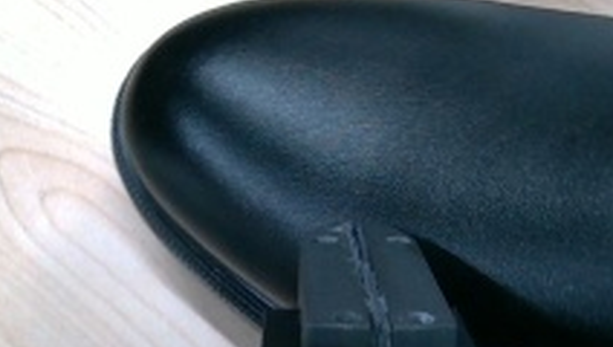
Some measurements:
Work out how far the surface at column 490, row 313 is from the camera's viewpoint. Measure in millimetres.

Approx. 94 millimetres.

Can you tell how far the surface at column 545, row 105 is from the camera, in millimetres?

Approx. 99 millimetres.

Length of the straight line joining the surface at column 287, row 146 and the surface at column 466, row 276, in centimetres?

Approx. 4.0 centimetres.

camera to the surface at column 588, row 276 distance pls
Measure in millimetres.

Approx. 87 millimetres.

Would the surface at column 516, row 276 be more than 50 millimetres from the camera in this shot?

Yes.

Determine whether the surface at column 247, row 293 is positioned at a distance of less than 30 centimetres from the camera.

Yes.

